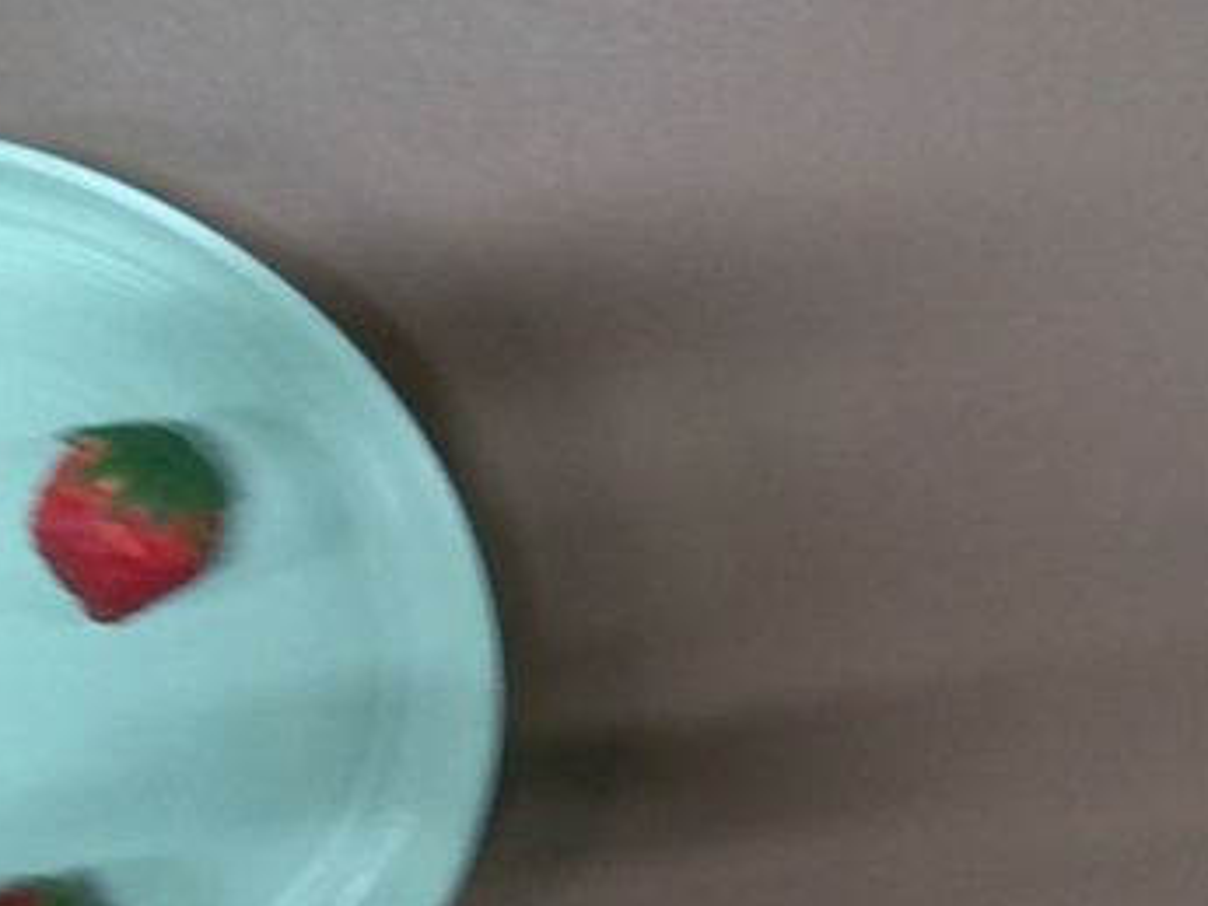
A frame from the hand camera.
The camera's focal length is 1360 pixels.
1. Does the red strawberry at <131, 515> have a width above 2 cm? Write 1 for yes and 0 for no.
1
2. camera fixed. does the red strawberry at <131, 515> move left or right to get centred horizontally?
right
